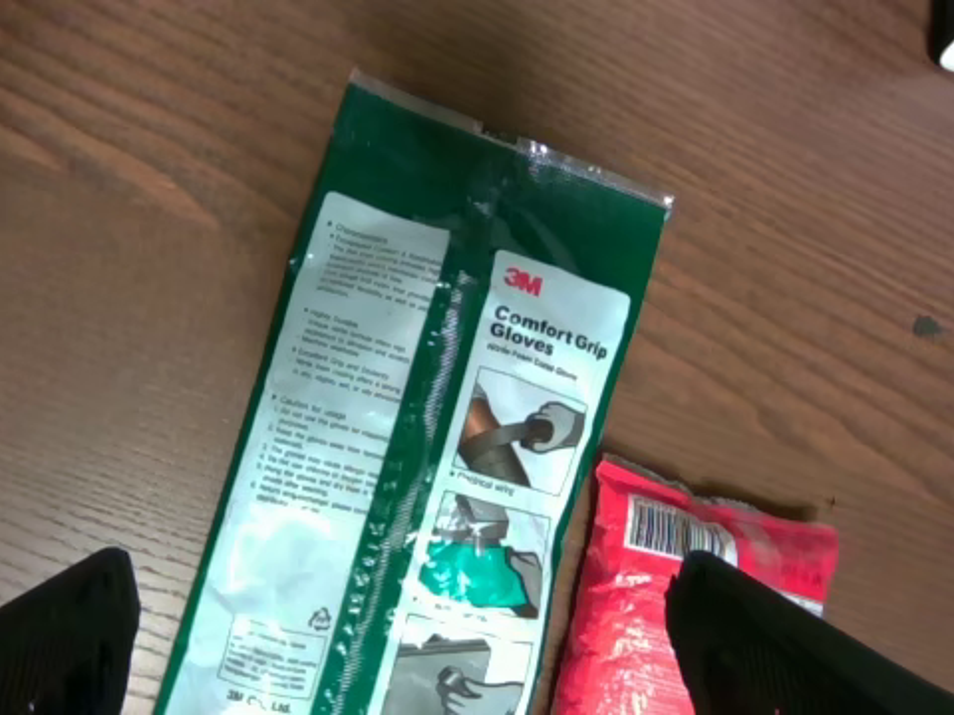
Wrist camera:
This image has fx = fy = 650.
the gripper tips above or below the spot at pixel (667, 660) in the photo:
above
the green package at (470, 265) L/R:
right
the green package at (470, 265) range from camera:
0.247 meters
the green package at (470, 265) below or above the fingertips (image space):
above
